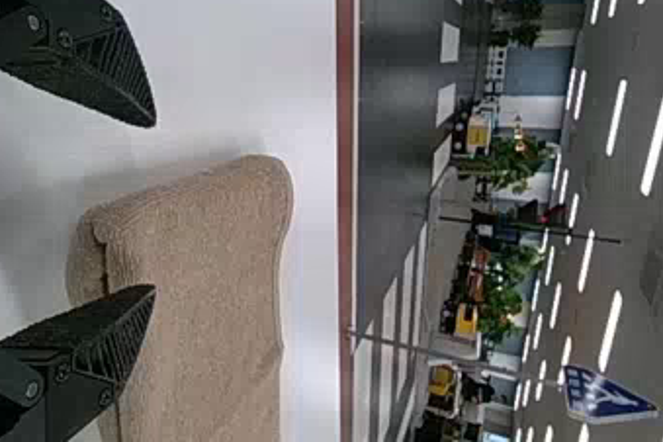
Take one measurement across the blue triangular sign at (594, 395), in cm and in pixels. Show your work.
True span ≈ 43.3 cm
Edges: (566, 395), (638, 395)
Span in pixels = 638 - 566 = 72 px
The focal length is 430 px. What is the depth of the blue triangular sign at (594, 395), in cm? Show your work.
Depth = focal length × true span / span in pixels = 430 × 43.3 / 72 = 258.6 cm
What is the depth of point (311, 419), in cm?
54.7
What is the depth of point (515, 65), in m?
13.238
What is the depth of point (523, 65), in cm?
1315.0
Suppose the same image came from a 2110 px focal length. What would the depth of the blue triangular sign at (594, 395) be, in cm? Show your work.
Depth = focal length × true span / span in pixels = 2110 × 43.3 / 72 = 1268.9 cm
